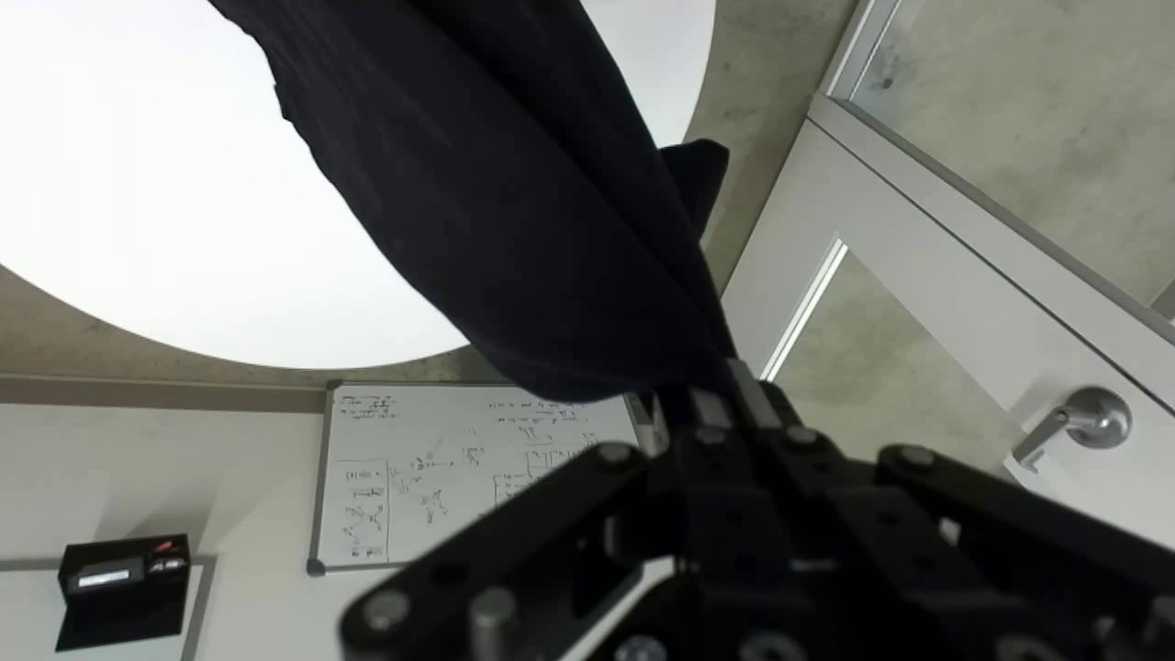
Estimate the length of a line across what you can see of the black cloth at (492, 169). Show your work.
Real span ~ 7.6 cm
Endpoints: (377, 244), (625, 85)
Span in the image = sqrt((625 - 377)**2 + (244 - 85)**2) = 295 px
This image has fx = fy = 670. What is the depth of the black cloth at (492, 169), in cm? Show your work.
Distance = focal length * real span / span in the image = 670 * 7.6 / 295 = 17.3 cm
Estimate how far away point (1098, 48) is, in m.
1.653
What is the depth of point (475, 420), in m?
2.007
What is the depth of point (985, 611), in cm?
7.9
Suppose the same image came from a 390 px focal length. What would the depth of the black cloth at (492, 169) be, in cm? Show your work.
Distance = focal length * real span / span in the image = 390 * 7.6 / 295 = 10.0 cm
